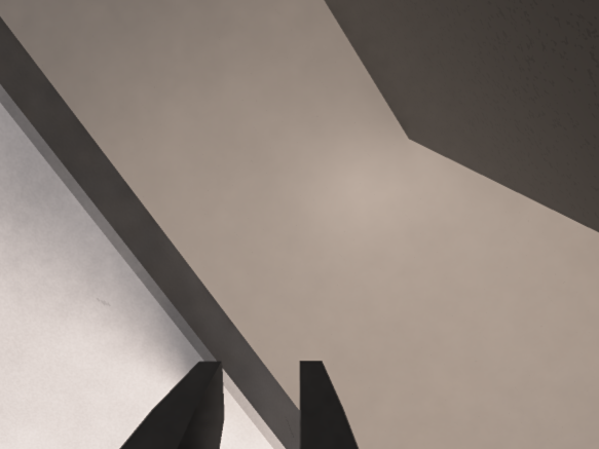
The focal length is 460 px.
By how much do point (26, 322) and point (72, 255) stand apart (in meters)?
0.026

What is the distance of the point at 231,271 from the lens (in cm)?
109.1

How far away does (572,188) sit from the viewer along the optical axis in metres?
0.295

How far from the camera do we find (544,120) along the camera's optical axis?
0.898 ft

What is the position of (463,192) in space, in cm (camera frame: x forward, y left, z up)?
(101.2, -35.9, 7.0)

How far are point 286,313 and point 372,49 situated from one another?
0.639m

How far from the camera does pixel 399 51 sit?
0.544 metres

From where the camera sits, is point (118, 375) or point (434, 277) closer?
point (118, 375)

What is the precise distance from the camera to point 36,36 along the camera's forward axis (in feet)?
3.204

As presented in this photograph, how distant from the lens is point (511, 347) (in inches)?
43.40

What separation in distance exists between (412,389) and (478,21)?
1.033 meters

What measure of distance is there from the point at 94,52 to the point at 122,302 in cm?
100.8

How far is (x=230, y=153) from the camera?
1018mm

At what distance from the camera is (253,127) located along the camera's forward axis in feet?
3.284

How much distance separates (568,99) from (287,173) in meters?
0.810

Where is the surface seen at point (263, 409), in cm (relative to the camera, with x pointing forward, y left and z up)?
(14.3, 1.1, -5.7)

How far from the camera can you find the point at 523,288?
1062 millimetres

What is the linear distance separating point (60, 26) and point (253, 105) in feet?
1.416

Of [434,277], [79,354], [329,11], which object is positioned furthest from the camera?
[434,277]

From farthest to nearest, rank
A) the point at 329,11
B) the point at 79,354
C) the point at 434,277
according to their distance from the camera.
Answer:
1. the point at 434,277
2. the point at 329,11
3. the point at 79,354

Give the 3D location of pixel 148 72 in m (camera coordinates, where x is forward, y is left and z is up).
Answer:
(0.983, 0.320, 0.322)

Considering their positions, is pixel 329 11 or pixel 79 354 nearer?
pixel 79 354
